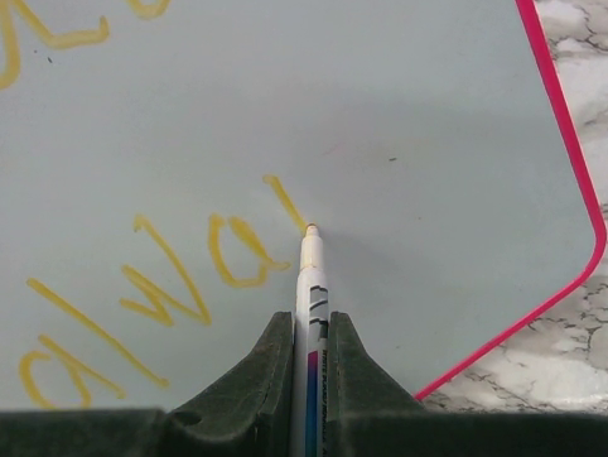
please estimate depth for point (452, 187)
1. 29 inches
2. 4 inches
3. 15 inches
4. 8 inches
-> 4
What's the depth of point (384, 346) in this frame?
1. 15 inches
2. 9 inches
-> 2
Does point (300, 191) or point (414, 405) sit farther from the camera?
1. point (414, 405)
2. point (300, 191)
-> 2
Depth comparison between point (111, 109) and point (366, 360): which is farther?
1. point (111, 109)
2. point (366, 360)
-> 1
